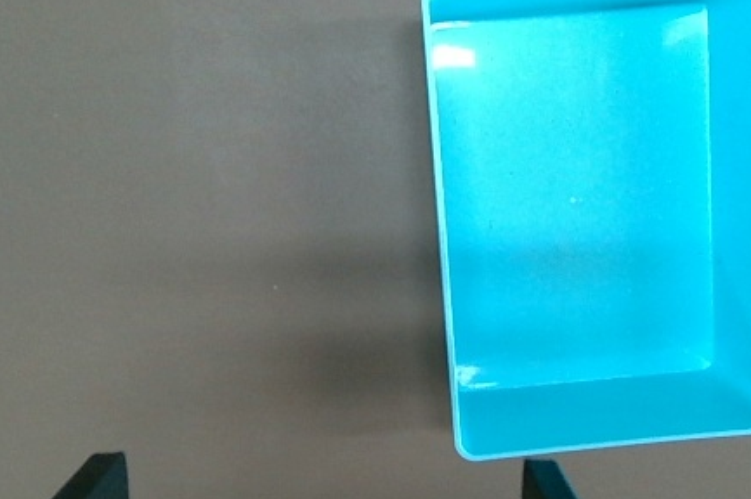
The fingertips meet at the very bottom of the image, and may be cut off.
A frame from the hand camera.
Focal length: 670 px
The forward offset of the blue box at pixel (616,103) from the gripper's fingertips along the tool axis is 378 millimeters.
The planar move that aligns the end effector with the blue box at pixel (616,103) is 204 millimeters right and 118 millimeters up.
